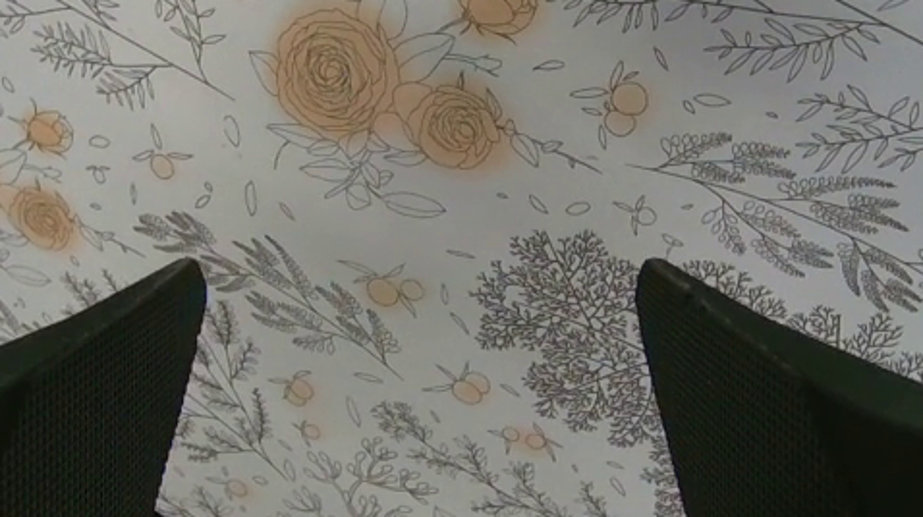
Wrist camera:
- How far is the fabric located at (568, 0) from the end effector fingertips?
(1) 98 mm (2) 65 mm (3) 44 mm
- (1)
